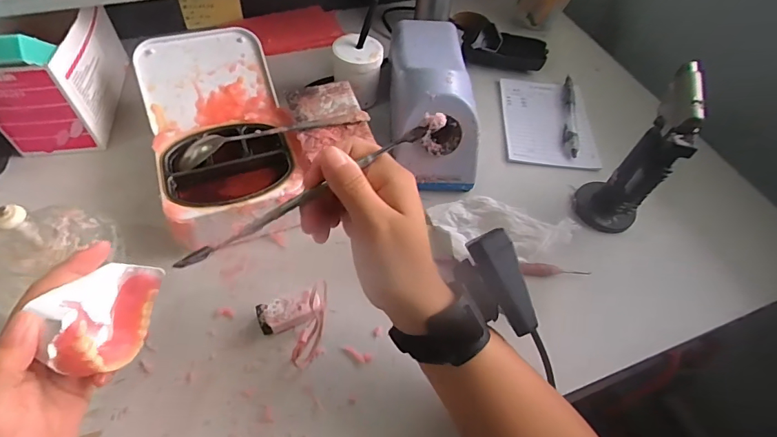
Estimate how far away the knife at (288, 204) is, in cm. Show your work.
Edges: (178, 267), (427, 128)
Actual span across the line of sight ≈ 17.4 cm
Span in the image = sqrt((427 - 178)^2 + (267 - 128)^2) = 285 px
Focal length ≈ 430 px
Distance = focal length * actual span / span in the image = 430 * 17.4 / 285 = 26.3 cm
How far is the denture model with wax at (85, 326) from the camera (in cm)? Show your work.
Edges: (37, 351), (157, 294)
Actual span across the line of sight ≈ 7.9 cm
Span in the image = sqrt((157 - 37)^2 + (351 - 294)^2) = 133 px
Distance = focal length * actual span / span in the image = 430 * 7.9 / 133 = 25.5 cm
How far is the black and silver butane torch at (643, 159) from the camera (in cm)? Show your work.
Edges: (703, 77), (583, 221)
Actual span across the line of sight ≈ 17.0 cm
Span in the image = sqrt((703 - 583)^2 + (221 - 77)^2) = 187 px
Distance = focal length * actual span / span in the image = 430 * 17.0 / 187 = 39.1 cm
